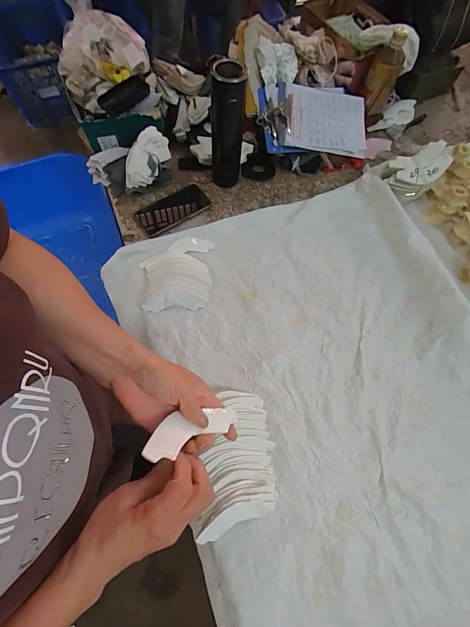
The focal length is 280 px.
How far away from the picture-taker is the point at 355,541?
0.43 metres

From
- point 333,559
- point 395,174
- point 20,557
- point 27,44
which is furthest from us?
point 27,44

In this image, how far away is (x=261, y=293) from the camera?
1.868ft

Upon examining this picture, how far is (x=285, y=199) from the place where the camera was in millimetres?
670

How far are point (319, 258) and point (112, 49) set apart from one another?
0.64m

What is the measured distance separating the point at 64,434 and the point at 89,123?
0.65m

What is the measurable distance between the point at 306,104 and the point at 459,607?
0.97m

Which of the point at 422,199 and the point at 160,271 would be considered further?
the point at 422,199

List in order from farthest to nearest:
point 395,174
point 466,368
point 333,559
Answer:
point 395,174 > point 466,368 > point 333,559

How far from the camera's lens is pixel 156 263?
56.8cm

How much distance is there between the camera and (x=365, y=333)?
0.55 m

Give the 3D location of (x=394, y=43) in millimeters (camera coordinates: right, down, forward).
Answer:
(360, -612, 642)

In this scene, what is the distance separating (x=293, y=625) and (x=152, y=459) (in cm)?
36.9

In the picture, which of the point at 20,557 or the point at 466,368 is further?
the point at 466,368

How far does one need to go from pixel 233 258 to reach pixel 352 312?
26.6cm

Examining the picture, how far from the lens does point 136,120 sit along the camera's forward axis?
2.032 ft

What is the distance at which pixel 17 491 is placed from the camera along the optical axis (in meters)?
0.18

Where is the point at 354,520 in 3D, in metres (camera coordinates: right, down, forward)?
(0.184, 0.320, 0.438)

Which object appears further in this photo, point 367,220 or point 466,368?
point 367,220

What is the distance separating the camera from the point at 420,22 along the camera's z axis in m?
0.71

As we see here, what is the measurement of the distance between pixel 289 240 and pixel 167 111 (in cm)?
47.0

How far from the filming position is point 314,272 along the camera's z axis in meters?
0.59

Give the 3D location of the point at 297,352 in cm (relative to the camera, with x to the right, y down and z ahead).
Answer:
(11.8, 7.3, 53.4)
